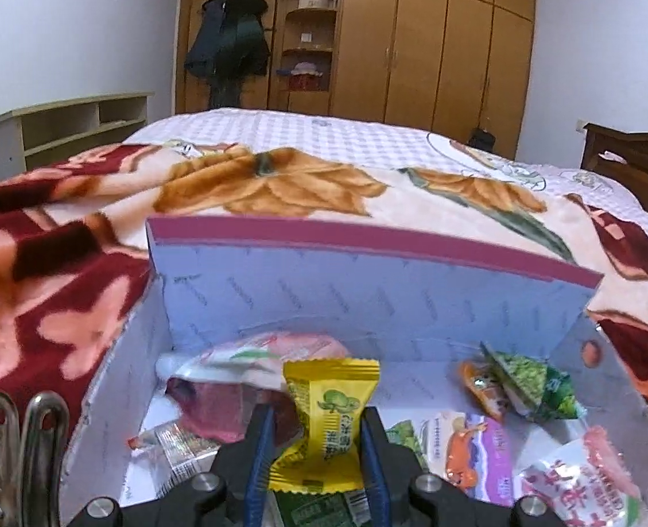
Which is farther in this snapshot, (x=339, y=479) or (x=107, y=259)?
(x=107, y=259)

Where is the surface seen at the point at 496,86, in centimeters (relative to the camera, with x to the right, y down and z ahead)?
(140.1, -151.3, 239.1)

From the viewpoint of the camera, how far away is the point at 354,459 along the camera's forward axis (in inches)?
3.84

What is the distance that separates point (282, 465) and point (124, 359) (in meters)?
0.09

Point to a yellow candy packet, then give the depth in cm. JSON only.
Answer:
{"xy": [327, 421], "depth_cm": 9.8}

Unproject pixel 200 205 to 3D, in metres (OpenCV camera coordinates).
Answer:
(-0.152, -0.075, 0.415)

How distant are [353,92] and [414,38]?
2.242ft

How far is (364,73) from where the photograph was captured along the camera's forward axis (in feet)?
7.88

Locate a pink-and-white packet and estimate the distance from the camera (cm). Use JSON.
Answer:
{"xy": [591, 496], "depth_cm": 10.0}

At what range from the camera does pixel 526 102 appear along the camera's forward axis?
2.41 m

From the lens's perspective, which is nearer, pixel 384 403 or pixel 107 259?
pixel 384 403

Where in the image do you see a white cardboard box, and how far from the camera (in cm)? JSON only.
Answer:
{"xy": [373, 301], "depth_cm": 19.2}

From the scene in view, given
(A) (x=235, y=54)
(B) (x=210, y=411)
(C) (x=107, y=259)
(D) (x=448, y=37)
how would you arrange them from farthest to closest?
(A) (x=235, y=54) → (D) (x=448, y=37) → (C) (x=107, y=259) → (B) (x=210, y=411)

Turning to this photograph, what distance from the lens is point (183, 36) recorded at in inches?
102.88

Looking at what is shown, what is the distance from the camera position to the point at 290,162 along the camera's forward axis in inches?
23.89

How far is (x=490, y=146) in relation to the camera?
2.52 m

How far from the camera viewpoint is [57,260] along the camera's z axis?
24.4 cm

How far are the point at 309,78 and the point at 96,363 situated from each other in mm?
2956

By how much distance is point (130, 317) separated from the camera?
0.482 ft

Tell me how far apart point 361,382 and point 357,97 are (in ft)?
8.99
